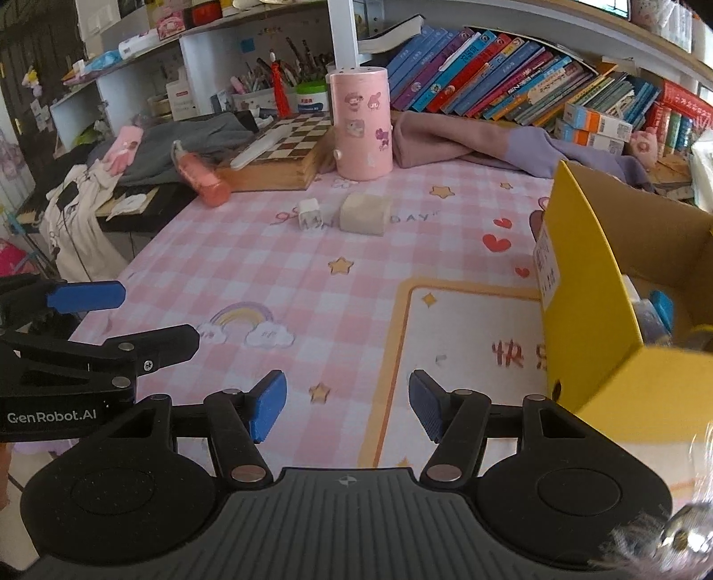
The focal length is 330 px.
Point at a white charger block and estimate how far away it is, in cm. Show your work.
Position in the image: (308, 208)
Endpoints: (306, 199), (312, 229)
Apparent span = √((312 − 306)² + (229 − 199)²) = 31 px
Physical span ≈ 3.6 cm
Depth = focal length × physical span / apparent span = 330 × 3.6 / 31 = 38.3 cm
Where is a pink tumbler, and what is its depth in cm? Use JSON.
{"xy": [360, 91], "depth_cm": 36.7}
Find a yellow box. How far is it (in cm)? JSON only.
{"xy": [617, 226], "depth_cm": 25.3}
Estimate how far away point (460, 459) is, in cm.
6.0
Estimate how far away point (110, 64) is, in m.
0.612
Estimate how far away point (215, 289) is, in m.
0.328
